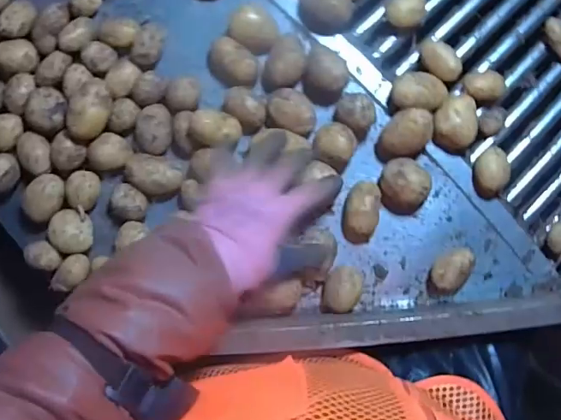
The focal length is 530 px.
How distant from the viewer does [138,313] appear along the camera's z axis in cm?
36.2

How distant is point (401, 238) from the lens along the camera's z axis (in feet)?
1.809

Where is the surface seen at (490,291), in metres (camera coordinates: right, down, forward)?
(0.235, 0.089, 0.553)

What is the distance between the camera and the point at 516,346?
85.9cm

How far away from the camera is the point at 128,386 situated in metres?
0.359

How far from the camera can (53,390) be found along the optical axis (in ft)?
1.007

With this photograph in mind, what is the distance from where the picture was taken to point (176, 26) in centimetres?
55.8

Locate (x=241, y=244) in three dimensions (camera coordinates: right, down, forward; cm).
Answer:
(-3.3, 2.9, 44.2)

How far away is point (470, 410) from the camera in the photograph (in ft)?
1.522

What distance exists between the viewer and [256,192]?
1.554ft

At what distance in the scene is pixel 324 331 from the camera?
0.510 meters
